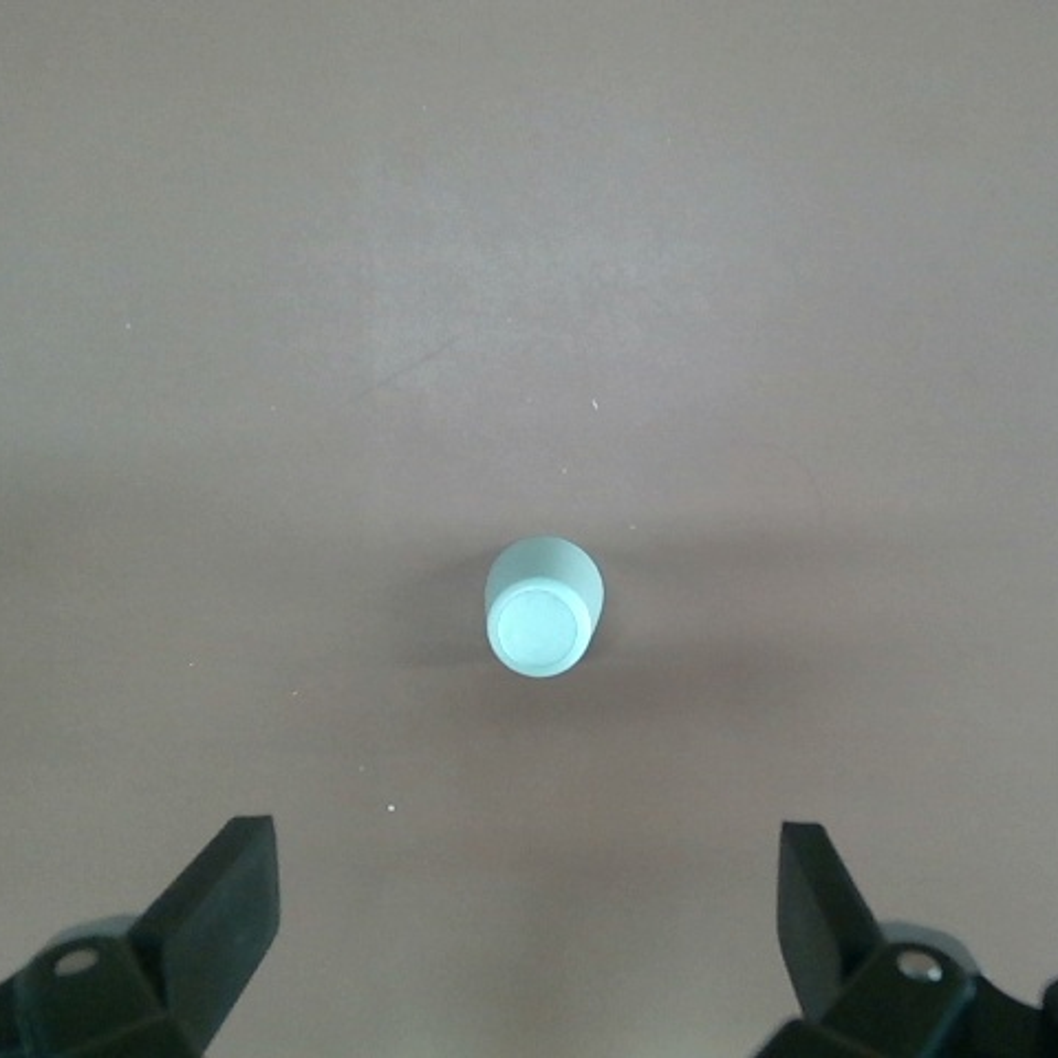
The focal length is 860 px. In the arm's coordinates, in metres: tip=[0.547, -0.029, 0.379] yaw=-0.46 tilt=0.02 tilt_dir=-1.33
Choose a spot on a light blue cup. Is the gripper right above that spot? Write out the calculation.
Light blue cup: at (547, 583)
Spot straight below the gripper: (563, 560)
Error right in the picture ~ -0.009 m
Error up in the picture ~ -0.005 m
Picture right, in the arm's axes = (cos(yaw), sin(yaw)) = (cos(-0.46), sin(-0.46)) = (0.896, -0.444)
Picture up, in the arm's axes = (-sin(yaw), cos(yaw)) = (0.444, 0.896)
Move = error right * picture right + error up * picture up = -0.009 * (0.896, -0.444) + (-0.005) * (0.444, 0.896) = (-0.010, 0.000) m
Target = tip + move = (0.547, -0.029) + (-0.010, 0.000) = (0.537, -0.029) m
Distance to move = sqrt((-0.010)**2 + 0.000**2) = 0.010 m
Lined up (within 0.02 m)? 0.010 < 0.02, so yes
